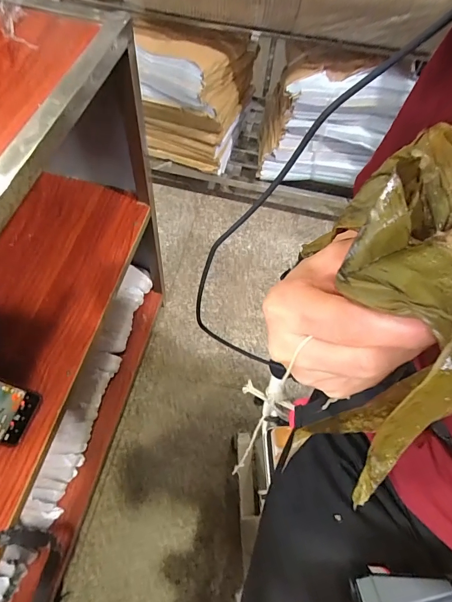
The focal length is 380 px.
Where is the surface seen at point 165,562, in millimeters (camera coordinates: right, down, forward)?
(-133, 571, 827)

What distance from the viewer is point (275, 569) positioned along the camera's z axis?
1.109 ft

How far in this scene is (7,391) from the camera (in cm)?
51.0

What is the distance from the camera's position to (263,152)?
1.247 m

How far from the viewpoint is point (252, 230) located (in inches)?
50.79

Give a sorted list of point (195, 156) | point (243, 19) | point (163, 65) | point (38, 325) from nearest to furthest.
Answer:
point (38, 325) < point (243, 19) < point (163, 65) < point (195, 156)

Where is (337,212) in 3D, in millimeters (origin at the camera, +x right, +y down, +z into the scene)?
(402, -319, 1367)

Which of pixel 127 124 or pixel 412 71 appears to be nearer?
pixel 127 124

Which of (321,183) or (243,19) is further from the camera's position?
(321,183)

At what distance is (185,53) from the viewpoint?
3.481 feet

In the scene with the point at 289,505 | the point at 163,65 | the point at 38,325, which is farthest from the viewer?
the point at 163,65

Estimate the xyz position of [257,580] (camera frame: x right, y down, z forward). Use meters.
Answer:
(0.029, 0.261, 0.353)

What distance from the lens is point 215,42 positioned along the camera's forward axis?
102.0 cm

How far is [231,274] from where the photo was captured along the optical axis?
1240 millimetres

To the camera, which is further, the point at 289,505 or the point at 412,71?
the point at 412,71

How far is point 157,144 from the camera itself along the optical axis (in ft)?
4.026

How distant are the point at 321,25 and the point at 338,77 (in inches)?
6.92

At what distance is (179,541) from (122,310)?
547mm

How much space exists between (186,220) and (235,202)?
20.8cm

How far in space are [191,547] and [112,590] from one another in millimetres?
180

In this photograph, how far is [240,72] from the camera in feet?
3.589

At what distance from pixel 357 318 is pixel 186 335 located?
97.8 cm

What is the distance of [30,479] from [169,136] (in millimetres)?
1023
